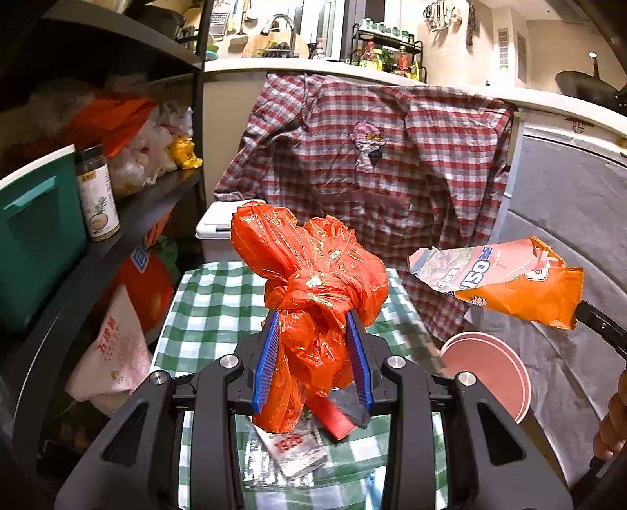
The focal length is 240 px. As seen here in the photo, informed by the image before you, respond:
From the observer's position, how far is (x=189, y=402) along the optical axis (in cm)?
6.2

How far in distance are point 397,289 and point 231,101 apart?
72.4 centimetres

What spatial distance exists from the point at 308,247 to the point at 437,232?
59.1cm

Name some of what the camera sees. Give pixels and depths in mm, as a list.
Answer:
- desk (212, 298): 420 mm

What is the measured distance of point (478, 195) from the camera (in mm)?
476

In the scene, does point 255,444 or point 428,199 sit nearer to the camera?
point 255,444

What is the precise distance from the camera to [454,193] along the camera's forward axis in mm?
517

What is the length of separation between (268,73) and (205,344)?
755 millimetres

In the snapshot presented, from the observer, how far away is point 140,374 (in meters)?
0.347

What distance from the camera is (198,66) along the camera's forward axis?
489 millimetres

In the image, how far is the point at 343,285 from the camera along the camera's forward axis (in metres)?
0.122

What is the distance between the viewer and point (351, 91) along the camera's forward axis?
0.591 meters

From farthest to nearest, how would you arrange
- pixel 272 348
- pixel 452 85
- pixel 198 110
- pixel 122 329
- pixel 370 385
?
1. pixel 452 85
2. pixel 198 110
3. pixel 122 329
4. pixel 272 348
5. pixel 370 385

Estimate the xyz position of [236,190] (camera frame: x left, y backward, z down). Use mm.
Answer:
(260, -756, -216)

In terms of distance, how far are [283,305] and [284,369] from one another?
3.3 centimetres

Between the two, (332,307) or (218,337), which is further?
(218,337)

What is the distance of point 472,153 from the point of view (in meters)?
0.466

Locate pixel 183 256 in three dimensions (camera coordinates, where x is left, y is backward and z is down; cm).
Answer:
(49.9, -82.5, 0.4)
